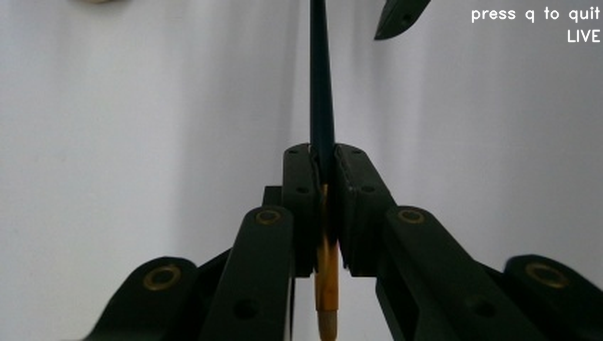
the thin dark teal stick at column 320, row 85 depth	0.09 m.
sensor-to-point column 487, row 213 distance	0.17 m.
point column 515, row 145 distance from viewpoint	0.17 m.
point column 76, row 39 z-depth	0.20 m.
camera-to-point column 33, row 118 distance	0.21 m.
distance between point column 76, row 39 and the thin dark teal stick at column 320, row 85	0.20 m.
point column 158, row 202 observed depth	0.20 m.
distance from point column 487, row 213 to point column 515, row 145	0.04 m.
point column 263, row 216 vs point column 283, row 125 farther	Point column 283, row 125.
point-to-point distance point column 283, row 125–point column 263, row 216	0.12 m.
